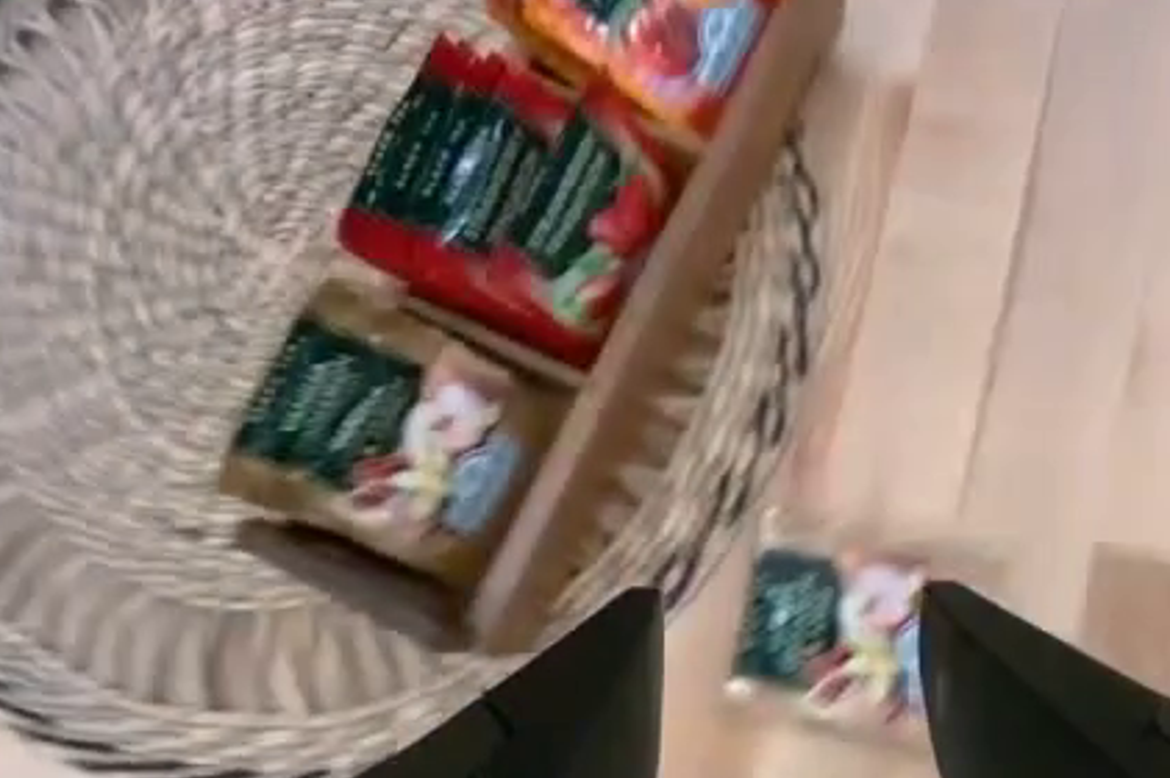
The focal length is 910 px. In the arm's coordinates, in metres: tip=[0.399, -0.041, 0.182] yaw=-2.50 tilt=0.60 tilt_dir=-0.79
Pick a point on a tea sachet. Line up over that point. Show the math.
Tea sachet: at (824, 632)
Going straight down, the gripper lands at: (806, 673)
Error right in the picture ~ 0.006 m
Error up in the picture ~ 0.013 m
Picture right, in the arm's axes = (cos(yaw), sin(yaw)) = (cos(-2.50), sin(-2.50)) = (-0.801, -0.598)
Picture up, in the arm's axes = (-sin(yaw), cos(yaw)) = (0.598, -0.801)
Move = error right * picture right + error up * picture up = 0.006 * (-0.801, -0.598) + 0.013 * (0.598, -0.801) = (0.003, -0.014) m
New position = tip + move = (0.399, -0.041) + (0.003, -0.014) = (0.402, -0.055) m
Length of the move = sqrt(0.003**2 + (-0.014)**2) = 0.014 m
Lined up to begin with (within 0.02 m)? 0.014 < 0.02, so yes
